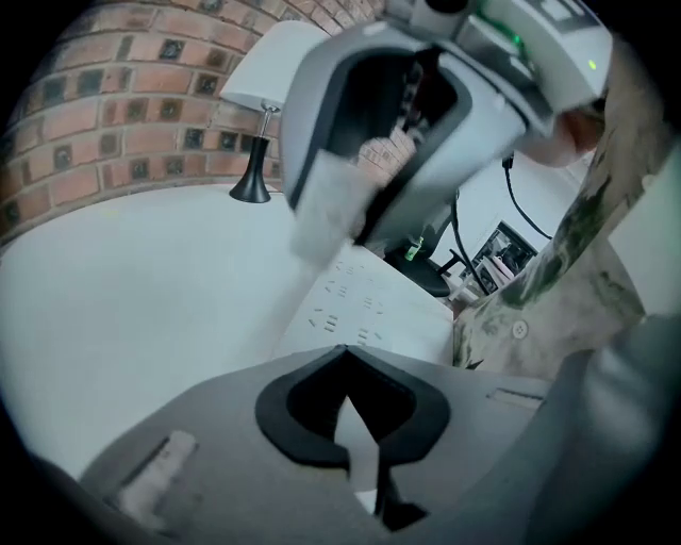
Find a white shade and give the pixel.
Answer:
(275,68)

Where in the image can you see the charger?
(322, 208)

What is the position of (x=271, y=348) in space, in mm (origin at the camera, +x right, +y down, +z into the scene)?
(-56, 62, 115)

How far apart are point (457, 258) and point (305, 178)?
1386 millimetres

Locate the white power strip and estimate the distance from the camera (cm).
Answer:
[366,302], 20.0 cm

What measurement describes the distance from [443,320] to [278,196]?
0.461m

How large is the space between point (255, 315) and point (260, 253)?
0.093m

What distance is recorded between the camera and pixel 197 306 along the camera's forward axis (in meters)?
0.110

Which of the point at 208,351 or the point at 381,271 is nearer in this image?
the point at 208,351

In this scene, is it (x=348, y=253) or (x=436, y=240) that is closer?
(x=348, y=253)

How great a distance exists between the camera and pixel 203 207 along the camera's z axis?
22.0 cm

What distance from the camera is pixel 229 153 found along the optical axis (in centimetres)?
28.3

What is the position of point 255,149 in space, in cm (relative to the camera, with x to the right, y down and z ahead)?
(-17.3, -24.4, 25.4)

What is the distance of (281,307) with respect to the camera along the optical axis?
15.0cm

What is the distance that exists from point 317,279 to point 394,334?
0.376 ft

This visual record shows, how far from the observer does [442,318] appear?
248 millimetres

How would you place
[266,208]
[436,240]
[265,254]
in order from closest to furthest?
[265,254] → [266,208] → [436,240]

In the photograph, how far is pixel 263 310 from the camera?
0.453 ft

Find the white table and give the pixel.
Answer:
(139, 310)

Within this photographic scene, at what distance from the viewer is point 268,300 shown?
0.149m

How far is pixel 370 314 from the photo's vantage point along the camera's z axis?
187 millimetres
